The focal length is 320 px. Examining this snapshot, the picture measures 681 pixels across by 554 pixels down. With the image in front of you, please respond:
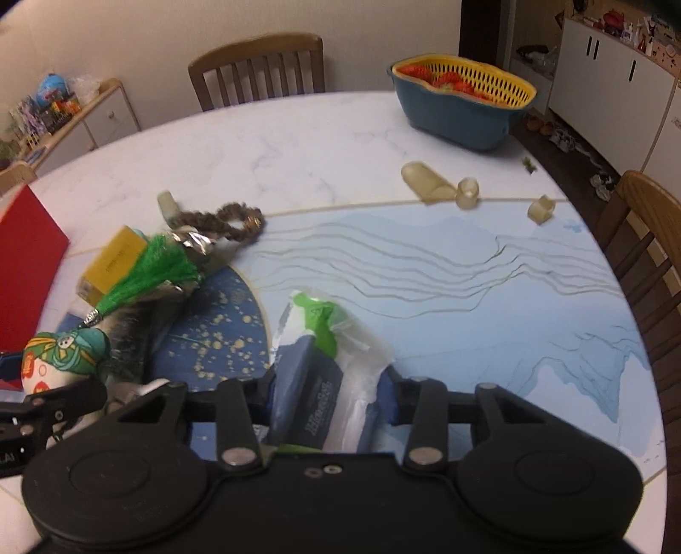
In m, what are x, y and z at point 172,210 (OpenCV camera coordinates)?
(-0.159, -0.079, 0.275)

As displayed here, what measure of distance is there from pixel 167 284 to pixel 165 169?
25.9 centimetres

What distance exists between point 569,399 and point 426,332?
119mm

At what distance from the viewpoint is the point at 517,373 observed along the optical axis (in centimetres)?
18.3

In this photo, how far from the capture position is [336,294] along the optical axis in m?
0.229

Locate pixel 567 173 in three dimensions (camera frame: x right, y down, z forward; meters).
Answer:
(1.456, -0.743, 1.491)

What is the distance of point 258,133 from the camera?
38.1cm

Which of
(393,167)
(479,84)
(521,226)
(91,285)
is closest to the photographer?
(91,285)

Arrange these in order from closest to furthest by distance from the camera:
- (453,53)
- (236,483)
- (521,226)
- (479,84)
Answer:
(236,483)
(521,226)
(479,84)
(453,53)

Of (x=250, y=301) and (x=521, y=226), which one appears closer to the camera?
(x=250, y=301)

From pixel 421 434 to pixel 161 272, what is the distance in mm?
196

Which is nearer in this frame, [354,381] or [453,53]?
[354,381]

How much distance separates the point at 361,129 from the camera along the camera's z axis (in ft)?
1.192

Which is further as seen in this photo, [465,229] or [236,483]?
[465,229]

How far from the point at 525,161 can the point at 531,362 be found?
258mm

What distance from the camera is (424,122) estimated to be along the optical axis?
33.0cm

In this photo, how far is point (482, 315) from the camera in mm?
210

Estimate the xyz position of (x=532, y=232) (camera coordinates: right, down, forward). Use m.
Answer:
(0.184, -0.055, 0.251)

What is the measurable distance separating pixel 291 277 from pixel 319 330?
127mm

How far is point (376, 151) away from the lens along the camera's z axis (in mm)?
332

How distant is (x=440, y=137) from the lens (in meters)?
0.346

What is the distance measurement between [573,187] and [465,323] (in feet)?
6.234

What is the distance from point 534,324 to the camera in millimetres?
201
